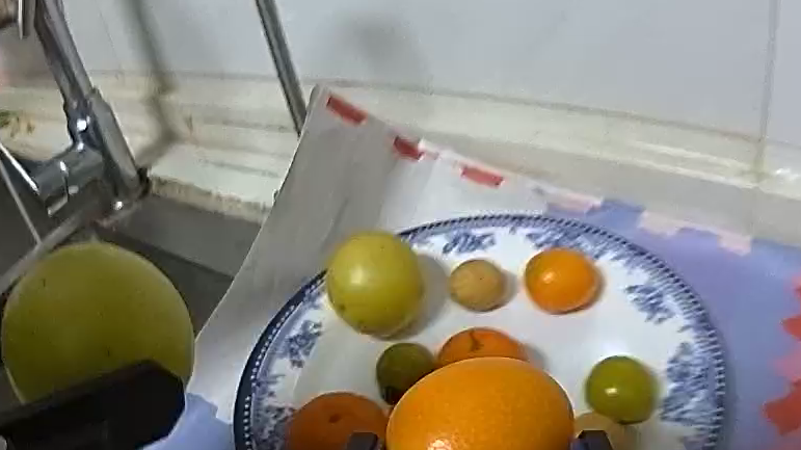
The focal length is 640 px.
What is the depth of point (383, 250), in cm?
29.6
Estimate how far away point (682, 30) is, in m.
0.285
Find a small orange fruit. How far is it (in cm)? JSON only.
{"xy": [562, 281], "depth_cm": 29.9}
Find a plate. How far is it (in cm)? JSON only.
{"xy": [643, 314], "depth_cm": 29.5}
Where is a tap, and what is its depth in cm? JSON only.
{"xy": [101, 144], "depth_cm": 46.4}
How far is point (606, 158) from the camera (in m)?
0.341
